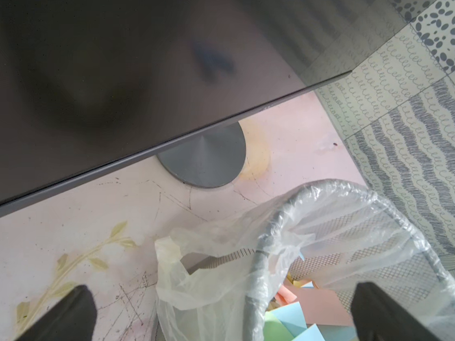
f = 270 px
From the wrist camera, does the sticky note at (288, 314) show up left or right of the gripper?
right

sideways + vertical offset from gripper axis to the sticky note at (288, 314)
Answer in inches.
right 2.3 / down 6.1

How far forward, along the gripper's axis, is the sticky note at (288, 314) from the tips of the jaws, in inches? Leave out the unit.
3.8

